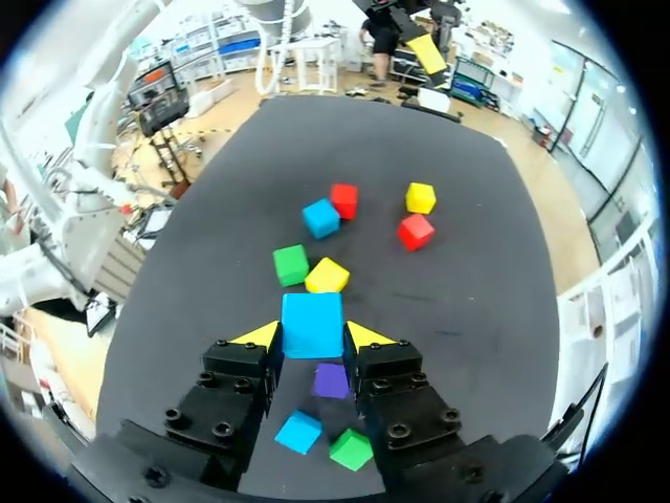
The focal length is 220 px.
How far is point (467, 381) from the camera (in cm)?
17.1
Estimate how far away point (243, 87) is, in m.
2.511
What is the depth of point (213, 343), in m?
0.203
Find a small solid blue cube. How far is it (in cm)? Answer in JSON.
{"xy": [311, 325], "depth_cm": 9.9}
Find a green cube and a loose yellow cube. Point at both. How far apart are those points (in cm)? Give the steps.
Green cube: at (291, 264), depth ≈ 22.0 cm
Loose yellow cube: at (327, 276), depth ≈ 21.3 cm
Difference across the image ≈ 3.7 cm
Depth difference = 22.0 - 21.3 = 0.7 cm
Total distance = √(difference across the image² + depth difference²) = √(3.7² + 0.7²) = 3.8 cm
